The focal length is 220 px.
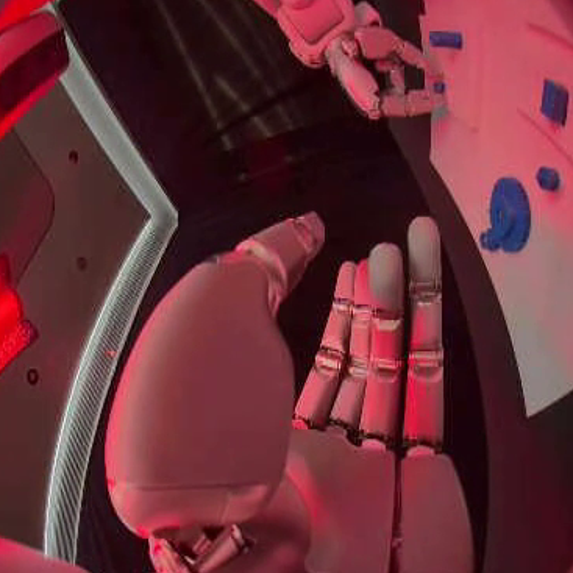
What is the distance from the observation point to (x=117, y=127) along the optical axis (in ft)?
3.880

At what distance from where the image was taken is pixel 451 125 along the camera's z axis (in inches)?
8.66

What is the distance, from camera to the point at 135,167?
1302 millimetres

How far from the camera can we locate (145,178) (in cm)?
137.5

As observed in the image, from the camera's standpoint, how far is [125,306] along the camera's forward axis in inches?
41.53

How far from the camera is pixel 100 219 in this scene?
1.025m

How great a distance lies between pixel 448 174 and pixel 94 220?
1.638 metres

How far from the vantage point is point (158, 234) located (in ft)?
4.372

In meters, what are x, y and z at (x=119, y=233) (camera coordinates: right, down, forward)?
(-1.079, -0.293, 1.117)

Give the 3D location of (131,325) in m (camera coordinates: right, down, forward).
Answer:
(-0.932, 0.176, 1.073)

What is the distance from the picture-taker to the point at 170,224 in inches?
57.25

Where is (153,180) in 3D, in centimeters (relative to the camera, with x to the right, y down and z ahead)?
(-105.3, -69.6, 143.9)

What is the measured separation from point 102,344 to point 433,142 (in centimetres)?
151.8

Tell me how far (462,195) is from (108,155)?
1863 millimetres

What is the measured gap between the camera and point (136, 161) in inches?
52.31
